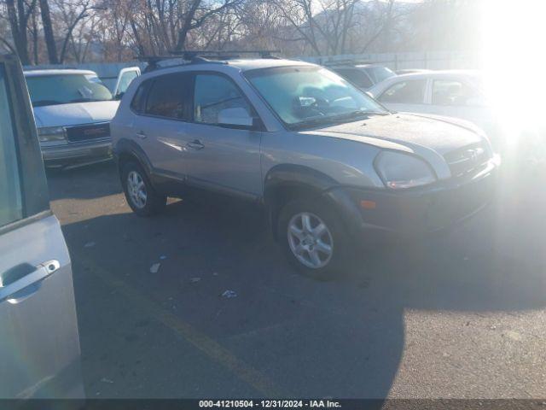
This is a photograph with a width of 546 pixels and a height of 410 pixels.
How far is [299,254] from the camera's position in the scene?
178 inches

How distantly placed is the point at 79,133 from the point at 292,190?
623 centimetres

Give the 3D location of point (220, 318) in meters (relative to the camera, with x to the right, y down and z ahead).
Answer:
(-0.41, 0.88, 3.97)

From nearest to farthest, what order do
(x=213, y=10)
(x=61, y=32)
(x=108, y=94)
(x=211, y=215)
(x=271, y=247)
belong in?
(x=271, y=247) → (x=211, y=215) → (x=108, y=94) → (x=213, y=10) → (x=61, y=32)

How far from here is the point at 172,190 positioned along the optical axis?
596cm

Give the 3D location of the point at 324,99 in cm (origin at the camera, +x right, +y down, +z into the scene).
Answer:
(53, -107, 517)

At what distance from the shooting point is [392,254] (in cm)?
493

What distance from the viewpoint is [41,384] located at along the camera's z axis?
7.23ft

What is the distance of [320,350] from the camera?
345cm

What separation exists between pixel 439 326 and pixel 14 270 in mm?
2817

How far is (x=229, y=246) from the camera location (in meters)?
5.45

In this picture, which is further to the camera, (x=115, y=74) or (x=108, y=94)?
(x=115, y=74)

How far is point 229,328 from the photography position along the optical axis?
3.81 meters

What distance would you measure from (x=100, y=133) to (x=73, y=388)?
785cm

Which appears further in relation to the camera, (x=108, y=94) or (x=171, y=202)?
(x=108, y=94)

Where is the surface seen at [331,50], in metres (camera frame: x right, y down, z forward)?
(3.49, -9.19, 30.30)

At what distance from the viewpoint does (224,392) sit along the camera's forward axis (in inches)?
122

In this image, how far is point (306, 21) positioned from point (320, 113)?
84.5 ft

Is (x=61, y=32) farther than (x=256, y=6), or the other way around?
(x=61, y=32)

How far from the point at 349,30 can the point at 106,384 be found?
3134 centimetres

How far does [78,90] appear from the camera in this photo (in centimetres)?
1066

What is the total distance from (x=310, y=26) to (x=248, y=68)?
24.5 m

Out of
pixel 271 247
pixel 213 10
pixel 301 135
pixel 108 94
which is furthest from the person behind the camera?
pixel 213 10
